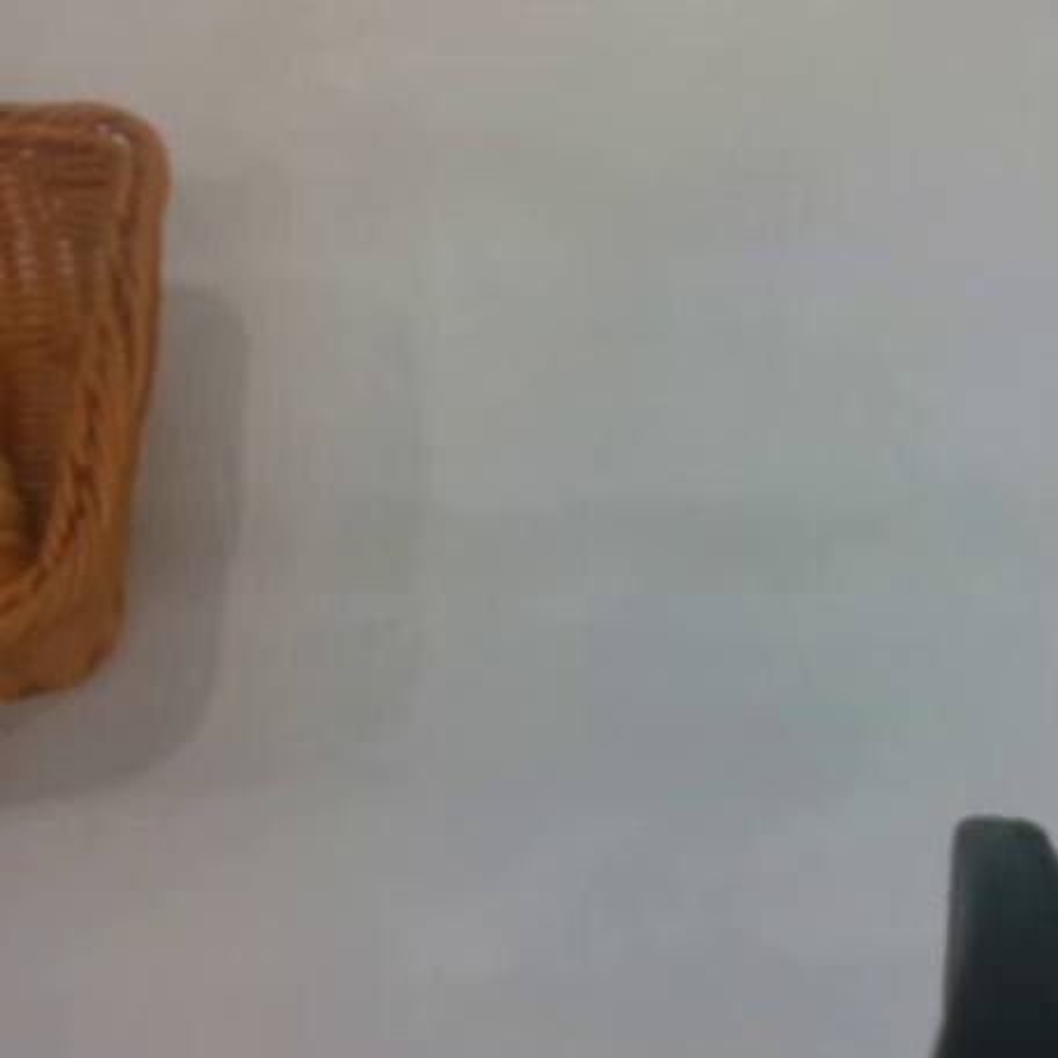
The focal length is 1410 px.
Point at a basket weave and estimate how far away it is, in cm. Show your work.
Pixel: (84, 175)
Opposite edges: (83, 105), (83, 676)
Size in the image = 676 - 105 = 571 px
True size ≈ 18.2 cm
Depth = focal length * true size / size in the image = 1410 * 18.2 / 571 = 44.9 cm
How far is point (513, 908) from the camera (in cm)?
41.9
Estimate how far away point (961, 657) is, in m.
0.470
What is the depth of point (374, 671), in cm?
45.5
